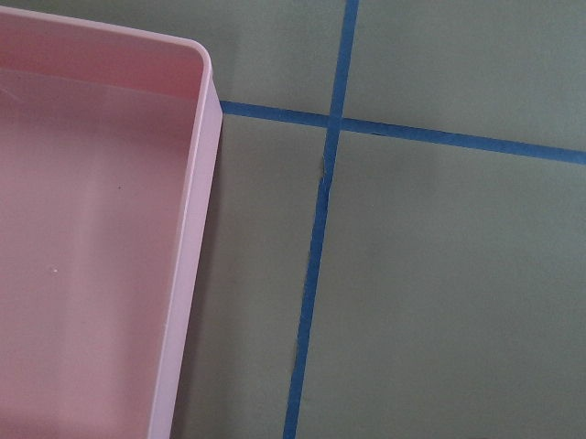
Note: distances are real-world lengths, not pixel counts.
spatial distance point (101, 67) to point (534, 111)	33.8 cm
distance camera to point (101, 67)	30.5 cm
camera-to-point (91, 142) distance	33.9 cm
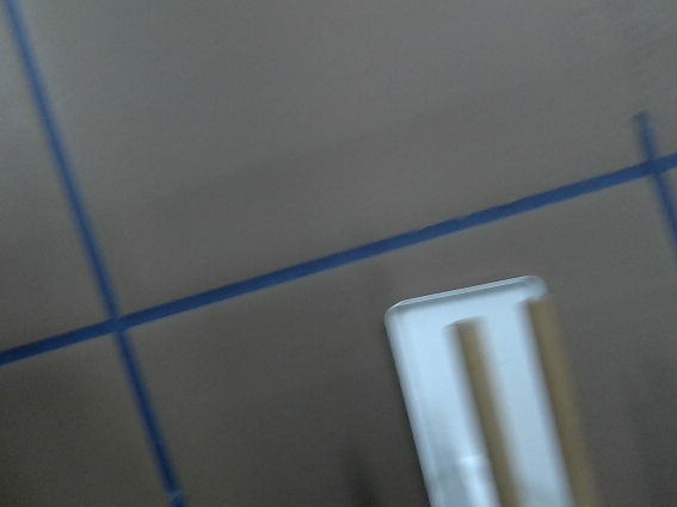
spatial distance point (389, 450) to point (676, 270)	23.5 cm
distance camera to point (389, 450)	39.4 cm
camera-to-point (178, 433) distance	40.8 cm
